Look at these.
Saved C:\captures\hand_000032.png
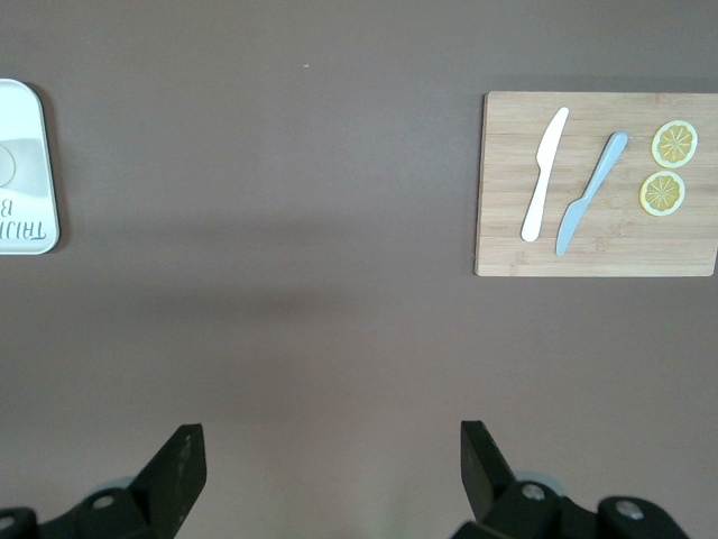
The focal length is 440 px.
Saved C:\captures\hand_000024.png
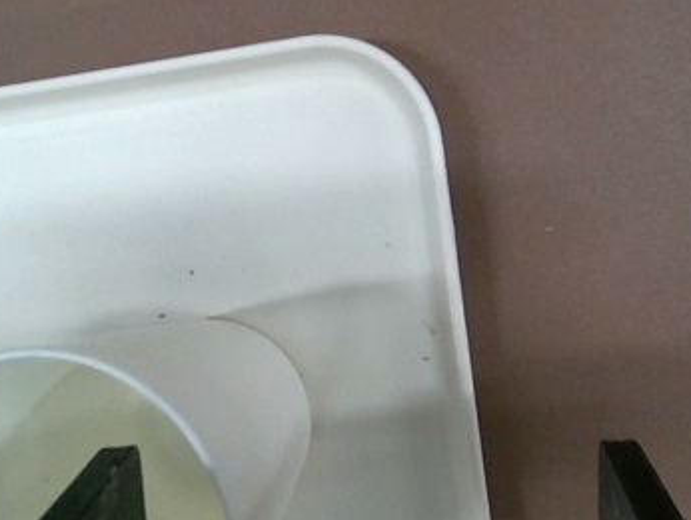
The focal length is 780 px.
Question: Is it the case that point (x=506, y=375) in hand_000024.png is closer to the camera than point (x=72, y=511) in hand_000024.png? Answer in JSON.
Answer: {"result": false}

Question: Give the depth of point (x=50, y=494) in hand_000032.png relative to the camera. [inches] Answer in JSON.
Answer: {"result_in": 26.1}

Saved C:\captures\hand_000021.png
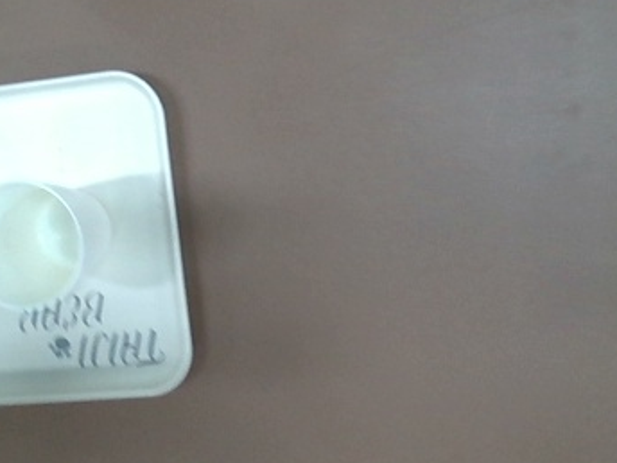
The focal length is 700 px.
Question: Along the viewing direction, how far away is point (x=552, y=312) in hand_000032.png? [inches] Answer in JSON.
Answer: {"result_in": 24.2}

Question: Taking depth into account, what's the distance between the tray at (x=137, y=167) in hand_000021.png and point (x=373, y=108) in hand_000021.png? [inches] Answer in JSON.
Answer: {"result_in": 6.4}

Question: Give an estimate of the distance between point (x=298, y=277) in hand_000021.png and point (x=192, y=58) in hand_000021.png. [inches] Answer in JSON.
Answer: {"result_in": 6.4}

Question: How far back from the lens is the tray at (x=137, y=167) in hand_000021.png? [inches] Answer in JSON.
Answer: {"result_in": 18.3}

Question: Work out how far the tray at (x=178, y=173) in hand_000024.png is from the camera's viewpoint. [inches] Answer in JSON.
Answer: {"result_in": 9.1}

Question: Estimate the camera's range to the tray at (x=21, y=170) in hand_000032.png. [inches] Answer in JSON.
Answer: {"result_in": 22.2}

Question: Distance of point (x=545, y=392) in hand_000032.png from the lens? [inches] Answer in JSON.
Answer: {"result_in": 25.2}

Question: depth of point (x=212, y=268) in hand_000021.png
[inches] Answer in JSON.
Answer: {"result_in": 18.5}

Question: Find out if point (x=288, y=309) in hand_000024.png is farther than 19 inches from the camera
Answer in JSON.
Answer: {"result": false}

